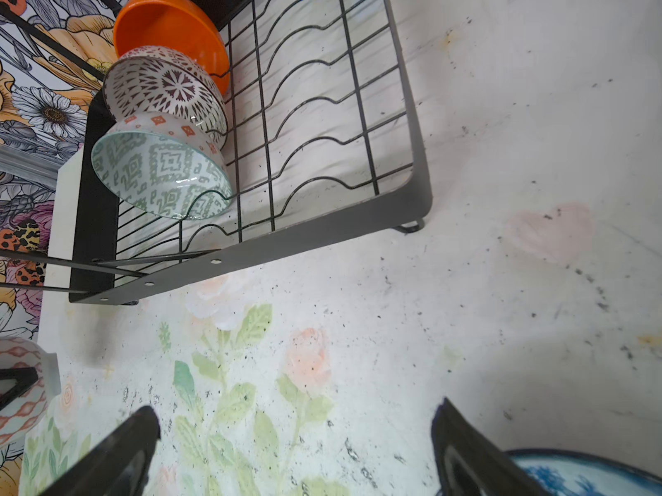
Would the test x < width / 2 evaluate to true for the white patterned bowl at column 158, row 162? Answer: Yes.
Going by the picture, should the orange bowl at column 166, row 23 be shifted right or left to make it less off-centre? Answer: Right.
